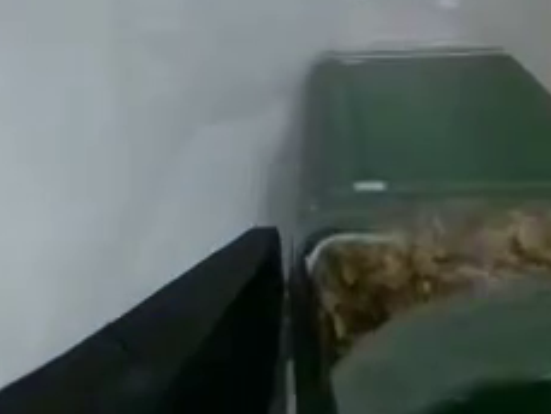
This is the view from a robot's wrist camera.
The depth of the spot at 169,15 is one hundred fifty-two millimetres.
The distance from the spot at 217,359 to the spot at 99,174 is ninety-five millimetres.
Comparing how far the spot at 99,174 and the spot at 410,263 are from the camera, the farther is the spot at 99,174.
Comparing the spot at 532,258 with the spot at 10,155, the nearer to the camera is the spot at 532,258.
